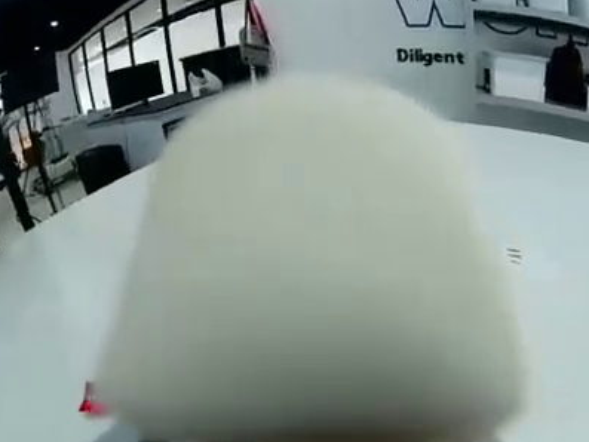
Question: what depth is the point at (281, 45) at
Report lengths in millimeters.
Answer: about 2211 millimeters

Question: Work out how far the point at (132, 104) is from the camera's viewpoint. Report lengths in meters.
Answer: about 2.284 meters

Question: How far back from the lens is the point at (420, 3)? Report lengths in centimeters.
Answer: about 177.1 centimeters

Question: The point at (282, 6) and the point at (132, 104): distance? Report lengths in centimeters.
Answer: about 149.0 centimeters

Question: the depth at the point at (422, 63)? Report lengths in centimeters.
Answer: about 201.1 centimeters

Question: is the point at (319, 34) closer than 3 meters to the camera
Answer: yes

